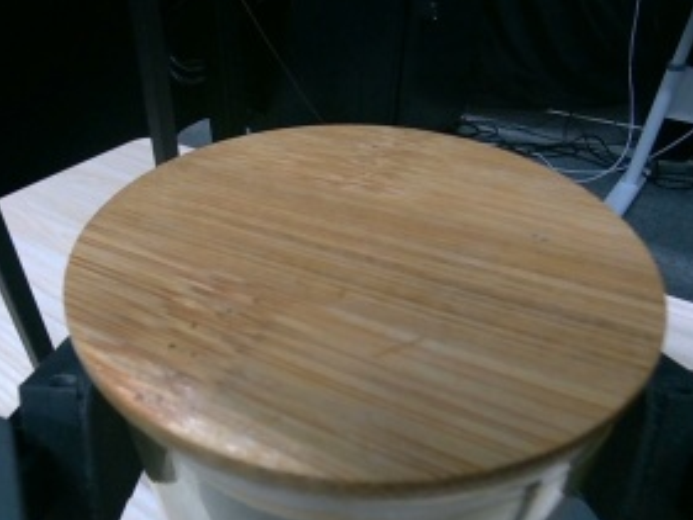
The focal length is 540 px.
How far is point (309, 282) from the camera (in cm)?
7.1
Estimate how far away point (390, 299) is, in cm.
6.8
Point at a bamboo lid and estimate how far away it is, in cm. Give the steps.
Position in the image: (366, 319)
Edge pixels: (67, 310), (662, 310)
Apparent span = 662 - 67 = 595 px
Actual span ≈ 7.4 cm
Distance = focal length * actual span / apparent span = 540 * 7.4 / 595 = 6.7 cm
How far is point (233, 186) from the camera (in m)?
0.09
